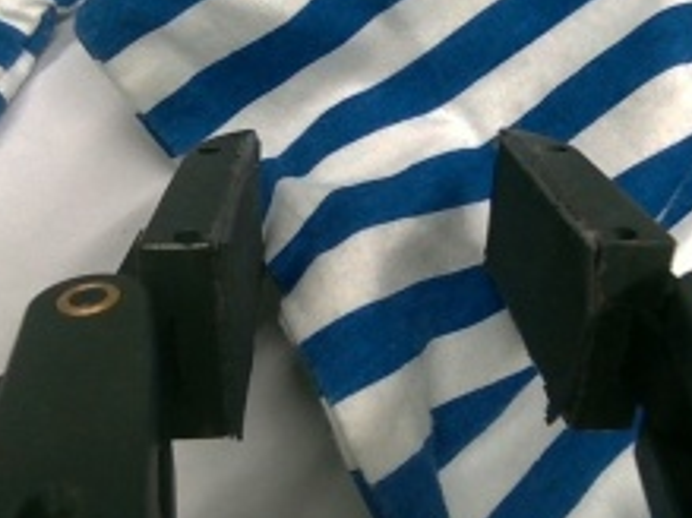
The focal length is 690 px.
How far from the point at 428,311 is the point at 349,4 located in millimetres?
49

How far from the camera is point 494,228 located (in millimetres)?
101

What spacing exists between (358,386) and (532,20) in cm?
6.5

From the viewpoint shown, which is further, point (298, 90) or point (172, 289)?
point (298, 90)

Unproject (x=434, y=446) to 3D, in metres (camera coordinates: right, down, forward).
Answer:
(0.012, 0.027, 0.098)

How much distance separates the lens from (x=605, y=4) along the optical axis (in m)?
0.111

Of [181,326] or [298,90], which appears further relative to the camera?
[298,90]

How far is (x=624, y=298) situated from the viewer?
0.077 meters

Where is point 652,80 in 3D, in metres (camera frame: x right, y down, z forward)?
(0.050, -0.029, 0.111)

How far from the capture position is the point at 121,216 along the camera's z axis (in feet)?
0.361

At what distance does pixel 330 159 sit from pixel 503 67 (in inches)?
1.29

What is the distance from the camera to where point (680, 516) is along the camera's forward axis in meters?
0.069

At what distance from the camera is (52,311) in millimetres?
71

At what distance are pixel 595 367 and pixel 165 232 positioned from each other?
5.1 cm

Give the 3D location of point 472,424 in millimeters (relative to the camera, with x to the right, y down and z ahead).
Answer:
(18, 23, 98)

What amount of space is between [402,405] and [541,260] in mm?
26

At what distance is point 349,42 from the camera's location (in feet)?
0.354

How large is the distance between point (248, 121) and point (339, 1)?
0.077 feet

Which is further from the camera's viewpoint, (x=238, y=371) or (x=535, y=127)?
(x=535, y=127)

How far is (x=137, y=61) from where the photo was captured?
0.109 metres

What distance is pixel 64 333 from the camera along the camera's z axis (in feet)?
0.221
